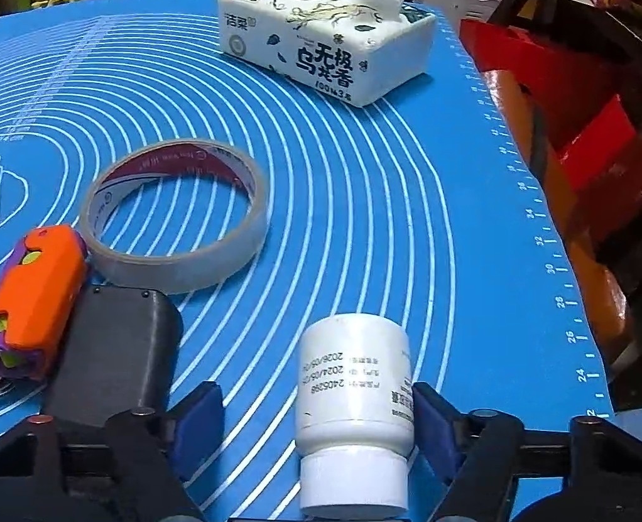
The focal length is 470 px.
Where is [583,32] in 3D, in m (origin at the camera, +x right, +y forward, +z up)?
(0.577, 0.834, 0.514)

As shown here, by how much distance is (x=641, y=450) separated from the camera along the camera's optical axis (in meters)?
0.07

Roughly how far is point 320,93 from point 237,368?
0.21 metres

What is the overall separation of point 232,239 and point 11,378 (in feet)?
0.37

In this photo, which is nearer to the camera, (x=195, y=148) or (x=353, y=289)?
(x=353, y=289)

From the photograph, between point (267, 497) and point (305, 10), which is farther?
point (305, 10)

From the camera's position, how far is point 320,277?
0.682ft

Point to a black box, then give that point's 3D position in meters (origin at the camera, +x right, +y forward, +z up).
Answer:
(116, 345), at (-0.077, 0.164, -0.031)

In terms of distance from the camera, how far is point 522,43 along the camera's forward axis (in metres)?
0.81

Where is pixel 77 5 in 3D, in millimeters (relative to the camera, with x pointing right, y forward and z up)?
(-285, 439, 304)

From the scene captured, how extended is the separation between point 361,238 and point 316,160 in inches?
2.44

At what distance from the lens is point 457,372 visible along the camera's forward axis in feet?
0.59

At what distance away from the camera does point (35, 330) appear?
0.15 meters

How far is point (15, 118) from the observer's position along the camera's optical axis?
284 mm

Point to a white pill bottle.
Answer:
[356,389]

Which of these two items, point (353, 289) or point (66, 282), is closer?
point (66, 282)

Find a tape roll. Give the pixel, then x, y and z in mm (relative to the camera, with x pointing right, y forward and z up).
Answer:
[198,264], at (-51, 189, -1)

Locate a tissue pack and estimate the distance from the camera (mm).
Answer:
(324,31), 271 mm

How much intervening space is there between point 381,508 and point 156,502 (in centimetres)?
7.9

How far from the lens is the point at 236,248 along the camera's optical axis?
198 millimetres

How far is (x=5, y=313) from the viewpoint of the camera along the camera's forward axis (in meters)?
0.15
